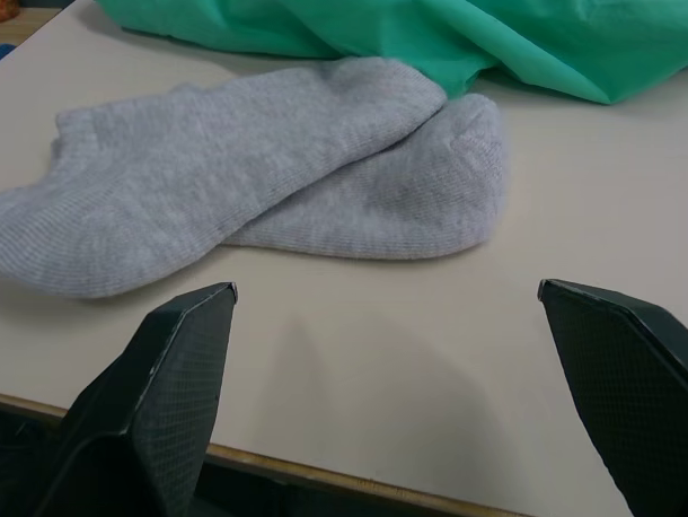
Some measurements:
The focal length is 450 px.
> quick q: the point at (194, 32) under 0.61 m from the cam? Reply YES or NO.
YES
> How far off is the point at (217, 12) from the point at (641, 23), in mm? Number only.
220
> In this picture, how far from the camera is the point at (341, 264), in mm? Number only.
162
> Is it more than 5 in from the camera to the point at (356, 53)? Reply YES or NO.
YES
